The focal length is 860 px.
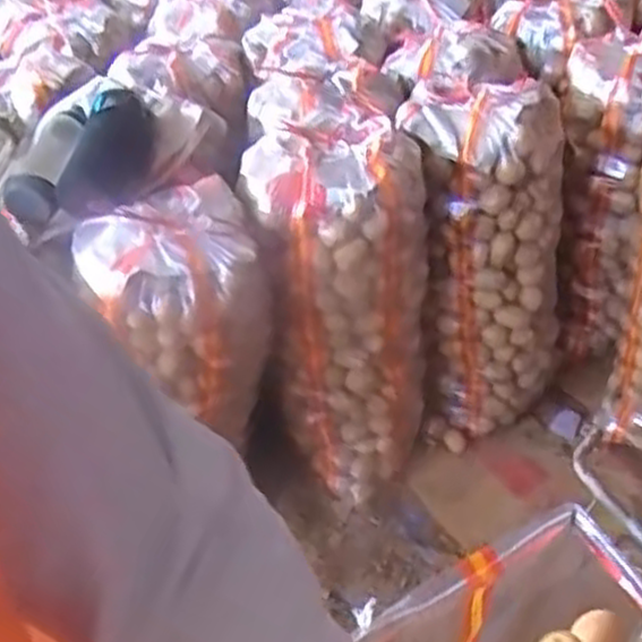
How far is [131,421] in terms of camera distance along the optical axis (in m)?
0.309

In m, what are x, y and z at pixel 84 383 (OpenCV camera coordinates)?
(-0.079, 0.021, 0.296)

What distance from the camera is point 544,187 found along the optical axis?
138.2 centimetres

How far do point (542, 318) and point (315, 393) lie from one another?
1.396 ft

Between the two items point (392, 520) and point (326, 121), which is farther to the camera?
point (392, 520)

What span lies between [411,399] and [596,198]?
1.637ft

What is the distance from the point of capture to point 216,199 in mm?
1251

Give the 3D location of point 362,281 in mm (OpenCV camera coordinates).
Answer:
(64, -60, 1307)

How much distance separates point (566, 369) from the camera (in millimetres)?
1702

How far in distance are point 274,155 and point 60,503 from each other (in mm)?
1006

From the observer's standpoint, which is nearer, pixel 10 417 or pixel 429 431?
pixel 10 417

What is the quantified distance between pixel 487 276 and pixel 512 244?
7.4 centimetres

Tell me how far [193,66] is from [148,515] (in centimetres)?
138.8

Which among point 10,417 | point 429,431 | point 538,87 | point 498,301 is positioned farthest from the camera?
point 429,431

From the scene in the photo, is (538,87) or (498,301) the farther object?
(498,301)

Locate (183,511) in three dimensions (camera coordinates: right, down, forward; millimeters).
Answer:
(-49, 69, 317)

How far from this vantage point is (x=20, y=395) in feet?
0.922

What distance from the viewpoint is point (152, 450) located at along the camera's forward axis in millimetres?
314

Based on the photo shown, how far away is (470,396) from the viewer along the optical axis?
1.585 m

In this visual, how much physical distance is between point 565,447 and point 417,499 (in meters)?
0.320

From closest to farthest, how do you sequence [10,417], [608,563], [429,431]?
[10,417], [608,563], [429,431]

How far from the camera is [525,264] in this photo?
1422 mm

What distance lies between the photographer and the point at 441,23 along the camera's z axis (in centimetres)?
152.5
